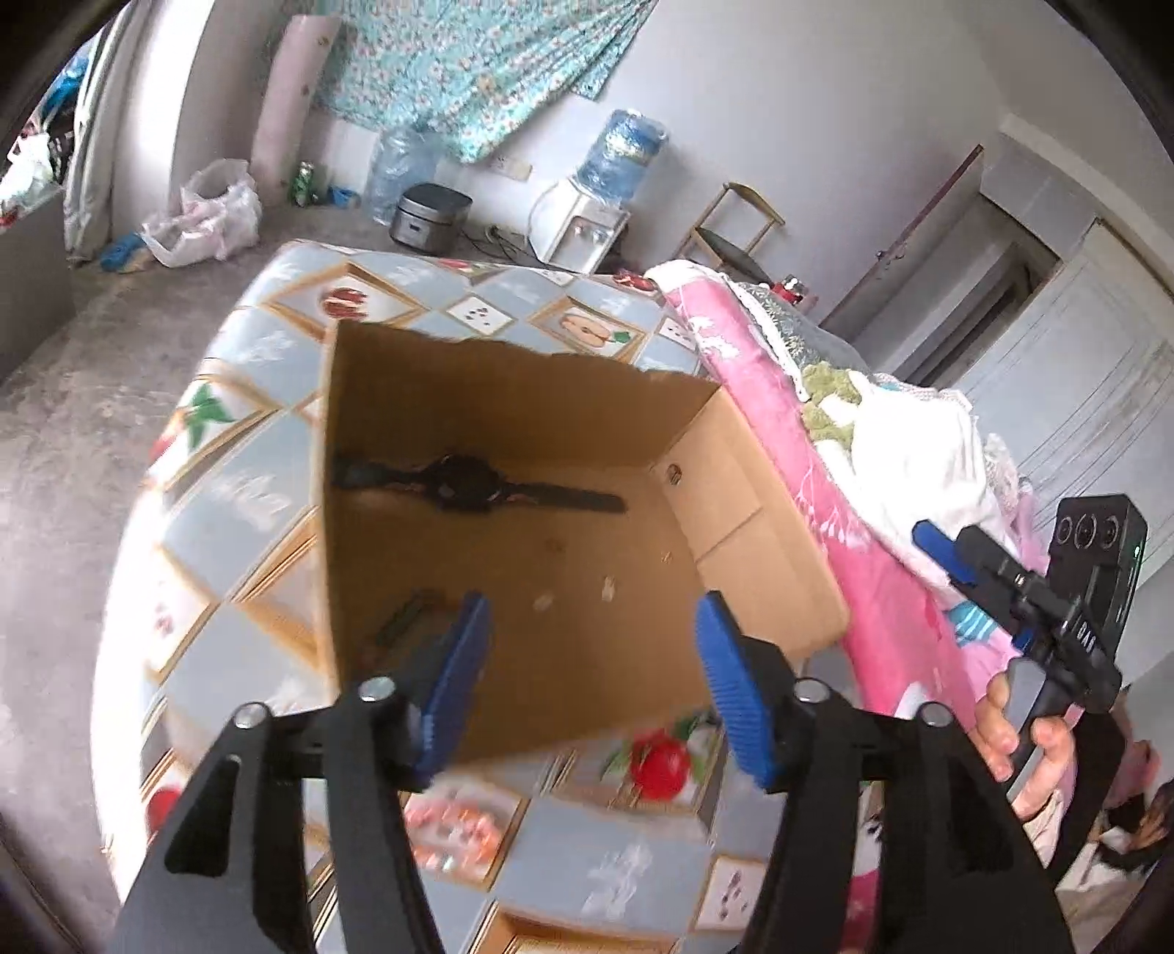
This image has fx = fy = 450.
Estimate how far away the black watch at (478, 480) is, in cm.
32.1
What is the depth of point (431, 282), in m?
0.451
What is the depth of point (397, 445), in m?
0.290
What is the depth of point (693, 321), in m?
0.700
